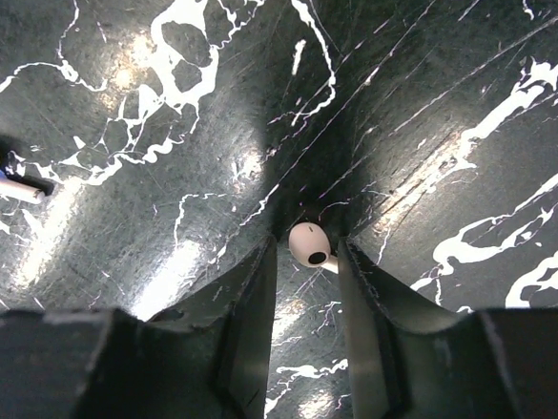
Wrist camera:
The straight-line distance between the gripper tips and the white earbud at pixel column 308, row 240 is 0.3 inches.
